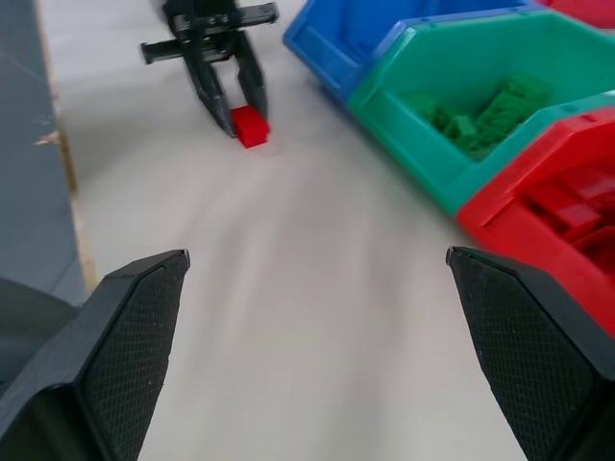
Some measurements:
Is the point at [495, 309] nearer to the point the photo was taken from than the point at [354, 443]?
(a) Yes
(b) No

a

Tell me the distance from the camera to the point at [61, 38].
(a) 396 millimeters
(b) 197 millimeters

a

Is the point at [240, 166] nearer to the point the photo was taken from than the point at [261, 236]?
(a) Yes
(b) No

b

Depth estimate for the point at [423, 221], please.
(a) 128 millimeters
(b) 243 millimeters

b

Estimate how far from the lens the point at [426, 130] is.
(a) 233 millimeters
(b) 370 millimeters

a

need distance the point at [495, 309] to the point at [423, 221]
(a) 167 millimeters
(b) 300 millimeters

a

